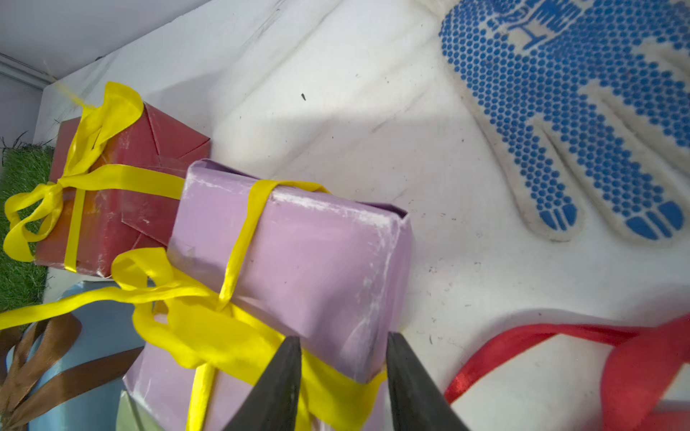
From the wrist camera's view, toward which side should the tied yellow ribbon bow at (106,120) be moved to get in line with the gripper?
a) right
b) left
a
To get to the red box at (128,220), which way along the depth axis does the lilac gift box at (322,283) move, closer to the camera or farther from it?
a) farther
b) closer
a
Imagine someone sliding the blue-dotted glove at (573,74) over to the lilac gift box at (322,283). Right or left, in the image?
a) right
b) left
b
Select right or left: which way should the red box at (128,220) move to be centred horizontally in this photo?
a) right
b) left
a
Which way in the image, up or down, should the robot move the blue-dotted glove at (573,74) to put it at the lilac gift box at (322,283)?
a) up
b) down
b
i'm wondering: would 7 centimetres forward take the fingertips past the blue-dotted glove at (573,74)?
a) No
b) Yes
a
